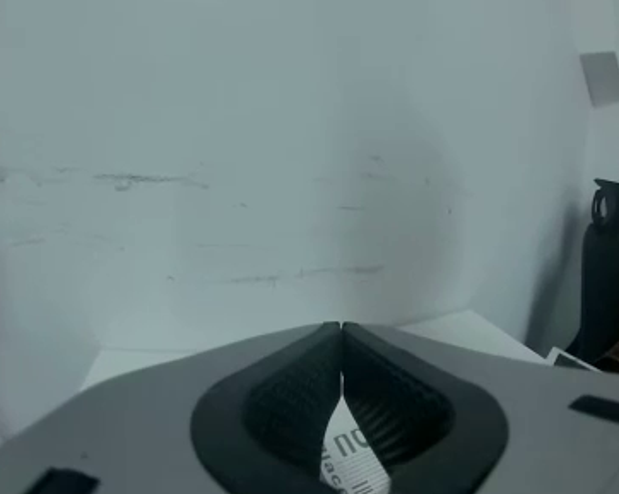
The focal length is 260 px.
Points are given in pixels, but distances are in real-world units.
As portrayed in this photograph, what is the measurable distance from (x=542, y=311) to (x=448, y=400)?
1237mm

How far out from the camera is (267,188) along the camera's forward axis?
0.37 m

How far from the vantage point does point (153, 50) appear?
0.862 ft

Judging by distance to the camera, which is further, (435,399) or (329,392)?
(329,392)

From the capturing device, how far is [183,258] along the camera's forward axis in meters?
0.38

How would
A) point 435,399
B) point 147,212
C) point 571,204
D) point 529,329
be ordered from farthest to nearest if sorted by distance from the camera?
point 529,329 > point 571,204 > point 147,212 > point 435,399

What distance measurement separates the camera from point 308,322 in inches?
18.58

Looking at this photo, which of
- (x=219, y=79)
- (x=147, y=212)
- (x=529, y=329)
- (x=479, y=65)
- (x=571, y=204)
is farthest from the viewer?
(x=529, y=329)

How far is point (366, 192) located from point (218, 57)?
31.0cm

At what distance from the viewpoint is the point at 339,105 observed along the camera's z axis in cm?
35.6

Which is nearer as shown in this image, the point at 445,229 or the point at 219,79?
the point at 219,79

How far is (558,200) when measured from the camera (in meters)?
0.64

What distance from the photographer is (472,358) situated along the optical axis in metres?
0.07

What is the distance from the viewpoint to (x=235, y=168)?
1.151 feet

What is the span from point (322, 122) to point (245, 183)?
148 millimetres

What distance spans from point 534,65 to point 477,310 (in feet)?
2.33

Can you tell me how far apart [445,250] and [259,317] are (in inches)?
15.67

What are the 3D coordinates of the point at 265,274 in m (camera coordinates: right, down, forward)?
(-0.069, 0.044, 0.419)

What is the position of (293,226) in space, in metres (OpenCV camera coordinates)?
(-0.025, -0.031, 0.404)

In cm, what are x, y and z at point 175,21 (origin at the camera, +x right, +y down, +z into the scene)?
(-19.7, -29.6, 25.4)

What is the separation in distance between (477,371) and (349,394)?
0.184ft

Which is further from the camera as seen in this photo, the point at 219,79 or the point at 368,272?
the point at 368,272

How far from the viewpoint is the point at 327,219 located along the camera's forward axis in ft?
1.36
